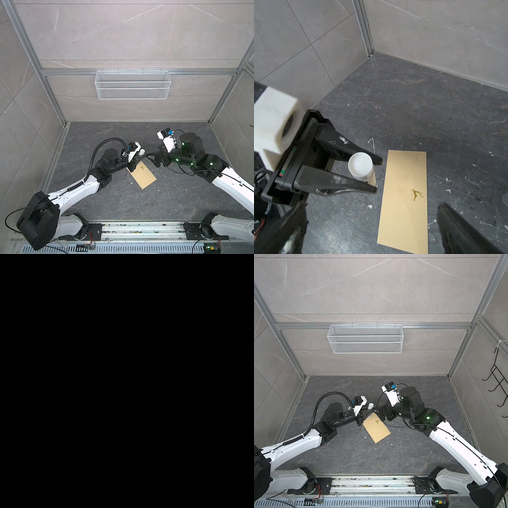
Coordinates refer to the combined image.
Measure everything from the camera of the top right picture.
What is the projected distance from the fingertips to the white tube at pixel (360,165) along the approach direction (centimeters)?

4.7 cm

